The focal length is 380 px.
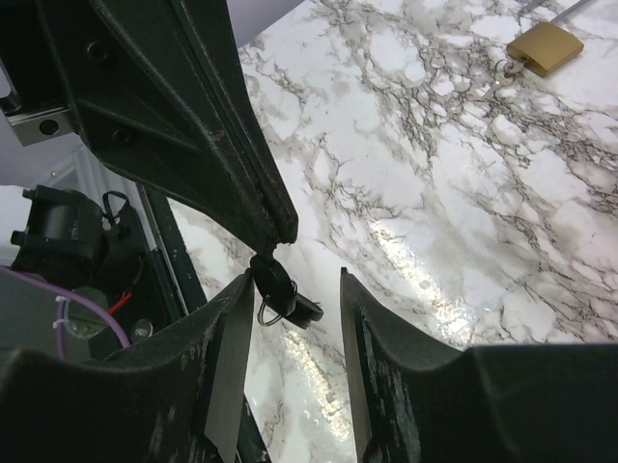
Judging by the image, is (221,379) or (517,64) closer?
(221,379)

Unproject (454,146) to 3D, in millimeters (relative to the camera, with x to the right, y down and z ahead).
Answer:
(151, -92, 398)

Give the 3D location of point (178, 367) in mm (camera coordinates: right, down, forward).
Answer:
(-24, 24, 67)

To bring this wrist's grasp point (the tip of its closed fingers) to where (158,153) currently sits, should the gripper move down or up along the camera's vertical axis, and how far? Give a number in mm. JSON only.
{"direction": "up", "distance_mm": 48}

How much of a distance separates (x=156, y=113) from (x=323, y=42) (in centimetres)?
47.4

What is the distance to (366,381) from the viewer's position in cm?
8.1

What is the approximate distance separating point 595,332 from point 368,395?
30.4 cm

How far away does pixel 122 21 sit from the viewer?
0.306 ft

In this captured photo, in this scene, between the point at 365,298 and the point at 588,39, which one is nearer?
the point at 365,298

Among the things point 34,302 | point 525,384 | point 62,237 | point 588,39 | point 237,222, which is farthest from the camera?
point 34,302

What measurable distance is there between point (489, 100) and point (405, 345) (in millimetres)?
404

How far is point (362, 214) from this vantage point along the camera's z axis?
40.3cm

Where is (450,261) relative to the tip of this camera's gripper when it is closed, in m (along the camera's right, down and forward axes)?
(0.136, 0.007, 0.203)

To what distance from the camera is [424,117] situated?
42.5cm

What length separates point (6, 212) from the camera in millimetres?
331

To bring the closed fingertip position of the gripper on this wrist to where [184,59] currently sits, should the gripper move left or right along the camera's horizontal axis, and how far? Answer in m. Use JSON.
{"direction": "left", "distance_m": 0.028}

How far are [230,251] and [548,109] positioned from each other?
0.37m

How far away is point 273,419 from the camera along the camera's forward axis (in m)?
0.35

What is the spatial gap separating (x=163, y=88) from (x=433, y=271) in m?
0.31

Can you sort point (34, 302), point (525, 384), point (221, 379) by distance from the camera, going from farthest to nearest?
point (34, 302) → point (221, 379) → point (525, 384)

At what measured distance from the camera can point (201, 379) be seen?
7.9 centimetres

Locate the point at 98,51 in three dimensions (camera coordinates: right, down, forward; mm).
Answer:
(-66, -57, 117)

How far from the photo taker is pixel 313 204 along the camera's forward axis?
1.410 feet

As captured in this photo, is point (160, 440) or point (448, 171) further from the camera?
point (448, 171)

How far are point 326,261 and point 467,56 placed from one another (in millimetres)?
291

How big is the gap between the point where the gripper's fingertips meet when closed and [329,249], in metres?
0.25

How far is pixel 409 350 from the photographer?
0.246ft
